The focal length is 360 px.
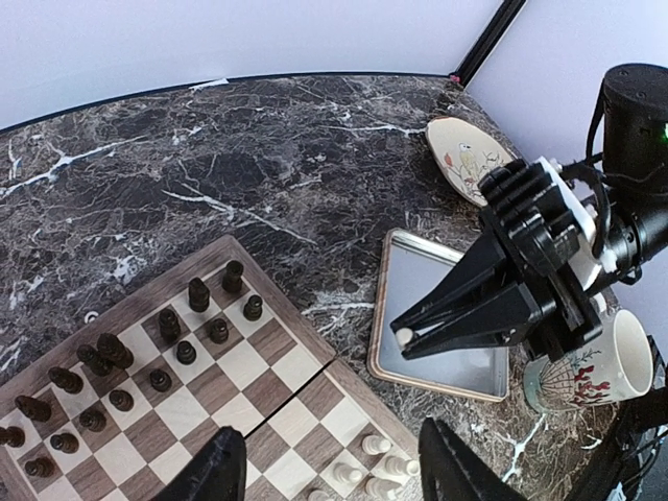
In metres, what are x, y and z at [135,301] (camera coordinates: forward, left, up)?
(0.259, 0.153, -0.040)

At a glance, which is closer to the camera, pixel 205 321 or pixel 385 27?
pixel 205 321

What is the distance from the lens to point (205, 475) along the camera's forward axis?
6.4 centimetres

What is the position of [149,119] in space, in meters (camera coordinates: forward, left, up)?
(0.385, 0.215, 0.162)

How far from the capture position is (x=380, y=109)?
0.534m

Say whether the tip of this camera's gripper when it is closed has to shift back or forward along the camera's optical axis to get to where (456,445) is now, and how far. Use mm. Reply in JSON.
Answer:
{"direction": "back", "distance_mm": 20}

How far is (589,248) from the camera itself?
11.3 centimetres

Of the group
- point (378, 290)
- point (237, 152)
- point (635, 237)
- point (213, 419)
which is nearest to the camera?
point (635, 237)

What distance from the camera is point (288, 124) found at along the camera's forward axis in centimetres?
45.0

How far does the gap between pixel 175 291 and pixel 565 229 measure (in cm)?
26.9

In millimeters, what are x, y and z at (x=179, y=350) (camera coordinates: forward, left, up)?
(230, 102, -69)

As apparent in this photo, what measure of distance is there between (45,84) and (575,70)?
88.9cm

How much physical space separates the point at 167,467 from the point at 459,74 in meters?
0.895

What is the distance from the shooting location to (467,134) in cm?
55.1

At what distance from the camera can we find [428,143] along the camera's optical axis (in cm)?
48.5

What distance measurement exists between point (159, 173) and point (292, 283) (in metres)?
0.187

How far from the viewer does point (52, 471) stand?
6.78 inches

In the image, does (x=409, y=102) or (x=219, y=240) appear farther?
(x=409, y=102)

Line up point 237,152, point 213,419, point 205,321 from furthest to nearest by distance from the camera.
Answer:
point 237,152 → point 205,321 → point 213,419

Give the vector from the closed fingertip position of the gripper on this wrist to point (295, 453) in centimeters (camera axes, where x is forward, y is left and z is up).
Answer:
(14.8, 2.4, -9.8)

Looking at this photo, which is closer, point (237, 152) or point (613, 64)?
point (237, 152)

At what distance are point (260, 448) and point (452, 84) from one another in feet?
2.459

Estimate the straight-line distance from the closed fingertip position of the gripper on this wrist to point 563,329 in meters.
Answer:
0.139

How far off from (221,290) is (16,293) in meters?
0.203

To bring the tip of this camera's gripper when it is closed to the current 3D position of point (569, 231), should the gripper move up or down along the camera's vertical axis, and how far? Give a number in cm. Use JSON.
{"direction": "up", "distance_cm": 6.1}

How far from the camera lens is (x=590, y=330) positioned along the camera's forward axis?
14.0 cm

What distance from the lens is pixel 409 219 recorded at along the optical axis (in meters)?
0.430
